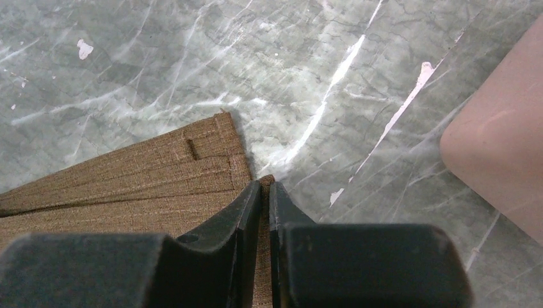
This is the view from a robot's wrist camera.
Does point (396,199) or point (92,239) sit farther from the camera?
A. point (396,199)
B. point (92,239)
Answer: A
Does point (148,175) or point (496,161) sit farther from the camera?
A. point (148,175)
B. point (496,161)
Answer: A
Distance from point (215,54) to point (153,228)?
A. 106.6 cm
B. 11.0 cm
C. 23.4 cm
D. 49.9 cm
Answer: B
how far between point (396,199) and point (496,161)
A. 5.5 cm
B. 1.9 cm
C. 3.2 cm
Answer: A
Checking: how far is point (153,228) from my camera right now?
A. 3.8 cm
B. 16.4 cm
C. 7.9 cm
D. 1.8 cm
Answer: B
How far does point (215,54) lie from the point of view of this shot?
A. 23.5 cm
B. 16.5 cm
Answer: B
